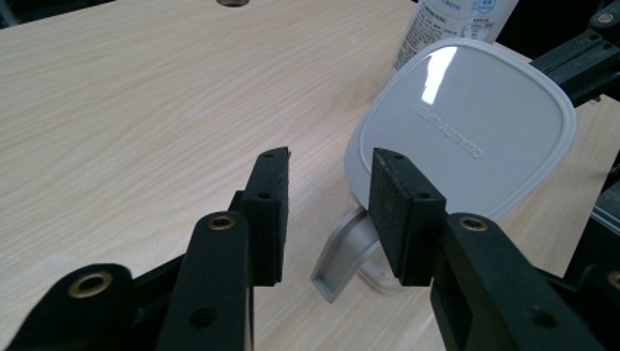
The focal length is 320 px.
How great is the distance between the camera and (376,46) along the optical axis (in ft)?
1.432

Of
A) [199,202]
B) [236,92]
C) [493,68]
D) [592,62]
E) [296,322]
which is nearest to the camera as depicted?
[592,62]

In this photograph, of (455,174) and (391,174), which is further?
(455,174)

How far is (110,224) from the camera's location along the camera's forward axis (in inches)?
9.51

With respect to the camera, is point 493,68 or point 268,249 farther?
point 493,68

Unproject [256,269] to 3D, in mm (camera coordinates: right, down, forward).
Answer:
(-14, 25, 85)

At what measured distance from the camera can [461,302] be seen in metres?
0.071

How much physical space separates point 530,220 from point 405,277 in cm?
27.1

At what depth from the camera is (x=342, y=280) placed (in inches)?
7.05

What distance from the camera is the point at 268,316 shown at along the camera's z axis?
216mm

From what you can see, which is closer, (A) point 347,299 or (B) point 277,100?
(A) point 347,299

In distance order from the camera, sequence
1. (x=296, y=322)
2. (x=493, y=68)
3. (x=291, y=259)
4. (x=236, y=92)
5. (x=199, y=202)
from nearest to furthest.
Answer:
(x=493, y=68), (x=296, y=322), (x=291, y=259), (x=199, y=202), (x=236, y=92)

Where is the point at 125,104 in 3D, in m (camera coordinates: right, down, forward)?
(-0.187, -0.072, 0.319)

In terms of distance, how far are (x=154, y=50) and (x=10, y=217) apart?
0.760ft

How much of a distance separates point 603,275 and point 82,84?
41.5 centimetres

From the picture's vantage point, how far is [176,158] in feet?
0.938

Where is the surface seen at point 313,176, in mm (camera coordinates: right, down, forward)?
(3, 0, 291)

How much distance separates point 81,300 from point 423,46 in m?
0.293

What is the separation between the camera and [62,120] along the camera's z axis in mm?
298

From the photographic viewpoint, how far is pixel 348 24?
0.464 metres

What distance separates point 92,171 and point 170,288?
252 mm

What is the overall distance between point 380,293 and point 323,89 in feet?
0.762

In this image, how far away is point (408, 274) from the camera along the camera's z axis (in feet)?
0.278
